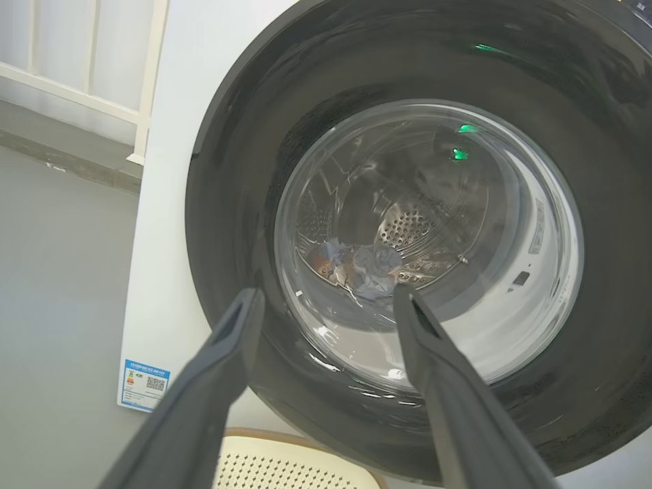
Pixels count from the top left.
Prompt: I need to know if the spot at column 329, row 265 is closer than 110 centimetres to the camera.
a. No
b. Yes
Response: b

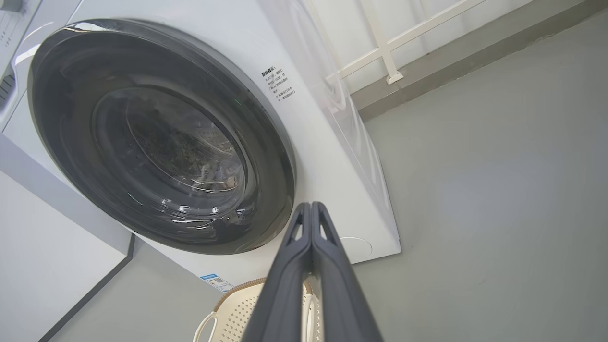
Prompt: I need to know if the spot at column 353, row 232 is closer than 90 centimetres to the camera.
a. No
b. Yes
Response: b

